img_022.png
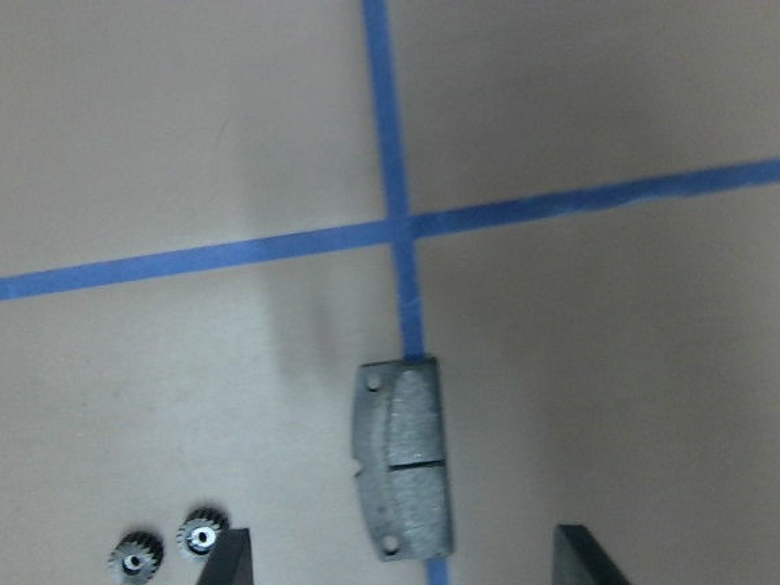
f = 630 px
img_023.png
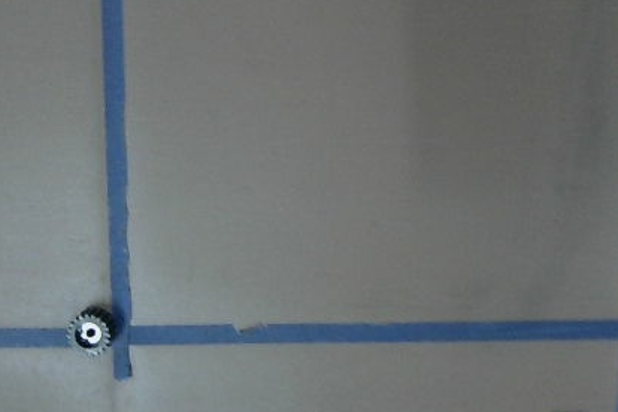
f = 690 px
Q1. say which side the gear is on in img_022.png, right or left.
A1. Left

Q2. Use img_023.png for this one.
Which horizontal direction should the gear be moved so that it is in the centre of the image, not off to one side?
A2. Right

